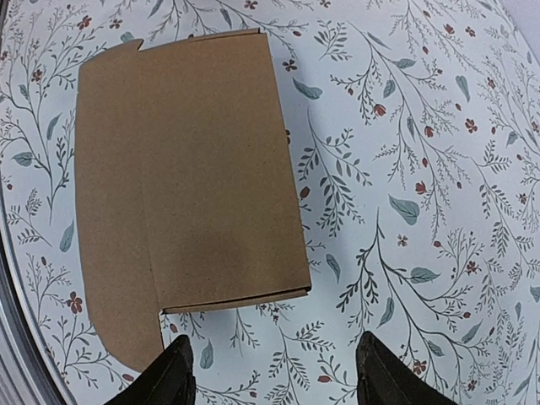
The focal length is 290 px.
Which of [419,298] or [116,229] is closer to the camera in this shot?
[116,229]

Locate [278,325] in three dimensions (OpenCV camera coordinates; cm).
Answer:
(0.6, 9.7, 21.0)

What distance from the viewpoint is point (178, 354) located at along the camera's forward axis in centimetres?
7.8

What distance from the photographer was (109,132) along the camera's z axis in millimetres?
162

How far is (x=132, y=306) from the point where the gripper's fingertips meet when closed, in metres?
0.102

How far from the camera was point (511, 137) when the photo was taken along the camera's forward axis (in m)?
0.244

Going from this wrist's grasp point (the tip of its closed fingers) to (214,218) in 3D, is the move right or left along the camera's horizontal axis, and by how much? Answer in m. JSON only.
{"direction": "left", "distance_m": 0.033}

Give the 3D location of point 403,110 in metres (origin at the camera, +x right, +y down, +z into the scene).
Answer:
(0.121, -0.082, 0.236)

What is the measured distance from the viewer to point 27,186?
206mm

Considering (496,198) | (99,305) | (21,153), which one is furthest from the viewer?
(496,198)

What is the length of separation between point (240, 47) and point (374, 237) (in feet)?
0.575

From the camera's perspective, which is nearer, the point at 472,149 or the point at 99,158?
the point at 99,158

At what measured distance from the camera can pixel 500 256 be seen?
229mm

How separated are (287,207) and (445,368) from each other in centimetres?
23.2

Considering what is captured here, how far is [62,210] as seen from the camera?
8.15 inches

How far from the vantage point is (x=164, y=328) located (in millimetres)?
204

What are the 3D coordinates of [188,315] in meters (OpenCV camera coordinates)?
(-0.065, 0.090, 0.207)

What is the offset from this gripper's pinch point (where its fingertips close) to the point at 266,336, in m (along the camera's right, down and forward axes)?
(-0.005, 0.053, 0.116)

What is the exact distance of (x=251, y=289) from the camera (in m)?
0.159

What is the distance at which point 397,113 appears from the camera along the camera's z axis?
23.5cm

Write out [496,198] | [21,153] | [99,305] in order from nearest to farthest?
[99,305], [21,153], [496,198]

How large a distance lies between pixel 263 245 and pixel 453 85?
0.257 meters

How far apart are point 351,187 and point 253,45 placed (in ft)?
0.431

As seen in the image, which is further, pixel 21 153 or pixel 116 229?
pixel 21 153

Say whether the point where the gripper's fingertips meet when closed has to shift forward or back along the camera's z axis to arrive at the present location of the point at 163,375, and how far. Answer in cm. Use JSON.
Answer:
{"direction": "back", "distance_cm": 2.8}

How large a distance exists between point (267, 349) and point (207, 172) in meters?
0.145

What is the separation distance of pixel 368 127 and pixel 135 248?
201 mm
